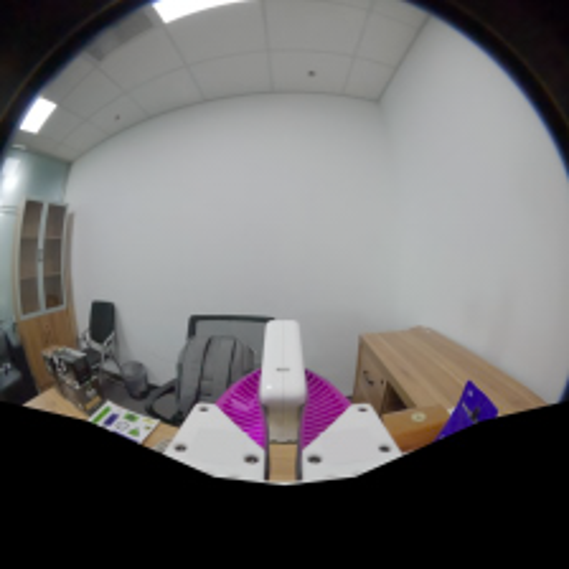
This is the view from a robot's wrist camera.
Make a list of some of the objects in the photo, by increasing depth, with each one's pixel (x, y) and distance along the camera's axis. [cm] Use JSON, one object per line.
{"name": "brown cardboard box", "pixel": [415, 428], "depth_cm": 29.4}
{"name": "wooden cabinet", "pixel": [415, 367], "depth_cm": 68.1}
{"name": "gray backpack", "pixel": [207, 367], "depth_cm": 78.4}
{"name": "black office chair", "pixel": [224, 328], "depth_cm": 95.5}
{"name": "gray trash can", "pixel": [133, 374], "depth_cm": 138.6}

